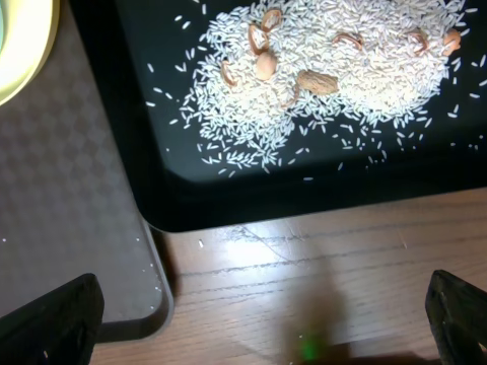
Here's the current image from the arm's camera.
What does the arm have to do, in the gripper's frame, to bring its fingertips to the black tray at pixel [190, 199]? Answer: 5.5 centimetres to the left; 5.2 centimetres down; 16.2 centimetres forward
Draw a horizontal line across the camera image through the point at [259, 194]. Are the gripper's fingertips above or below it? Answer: below
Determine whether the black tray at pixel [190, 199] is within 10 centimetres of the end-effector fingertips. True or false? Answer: false
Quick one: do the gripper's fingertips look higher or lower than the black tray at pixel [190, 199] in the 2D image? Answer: lower
